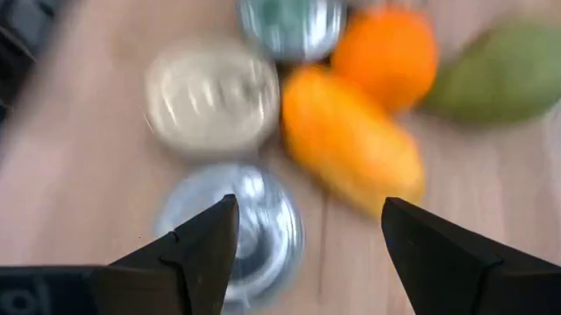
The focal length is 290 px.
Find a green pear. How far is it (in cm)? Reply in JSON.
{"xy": [497, 87], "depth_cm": 19.1}
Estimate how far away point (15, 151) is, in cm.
19.2
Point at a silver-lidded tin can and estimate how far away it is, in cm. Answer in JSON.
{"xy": [269, 250], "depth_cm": 16.0}
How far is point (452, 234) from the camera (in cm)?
7.2
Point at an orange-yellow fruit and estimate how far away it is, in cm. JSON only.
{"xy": [347, 143], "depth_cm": 16.7}
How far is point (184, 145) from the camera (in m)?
0.167
